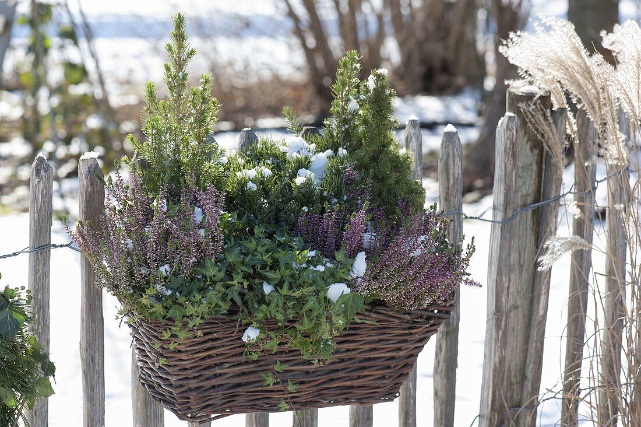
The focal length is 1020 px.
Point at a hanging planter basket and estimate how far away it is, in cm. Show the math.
Position in the image: (240, 381)
Endpoints: (140, 378), (448, 317)
Size in pixels = sqrt((448 - 140)^2 + (378 - 317)^2) = 314 px
Physical size: about 46.9 cm
Depth = focal length * physical size / size in pixels = 1020 * 46.9 / 314 = 152.4 cm
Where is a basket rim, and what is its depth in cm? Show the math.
Position in the image: (367, 307)
Endpoints: (127, 317), (455, 304)
Size in pixels = sqrt((455 - 127)^2 + (317 - 304)^2) = 328 px
Physical size: about 49.1 cm
Depth = focal length * physical size / size in pixels = 1020 * 49.1 / 328 = 152.7 cm
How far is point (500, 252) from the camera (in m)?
1.854
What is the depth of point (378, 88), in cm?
157.1
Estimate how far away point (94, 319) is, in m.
1.682
